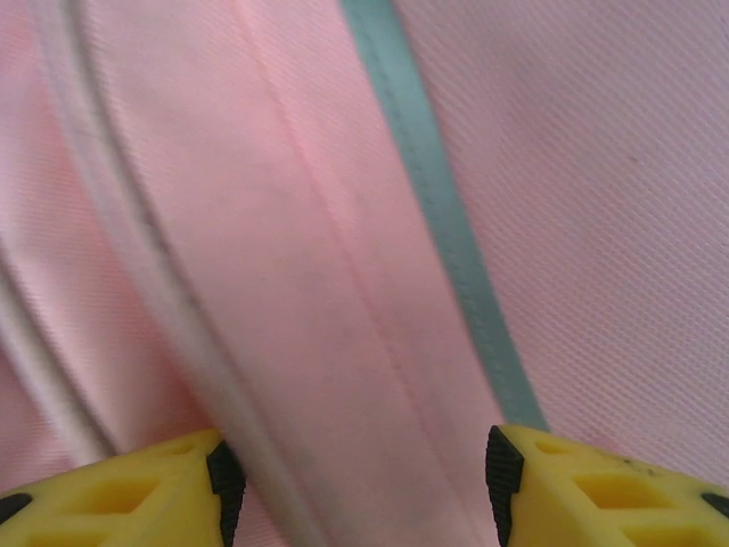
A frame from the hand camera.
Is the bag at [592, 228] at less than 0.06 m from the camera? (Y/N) N
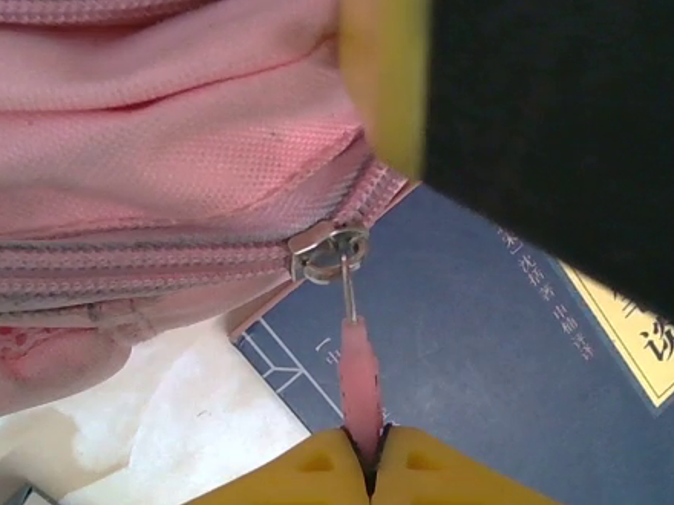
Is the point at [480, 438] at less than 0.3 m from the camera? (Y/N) Y
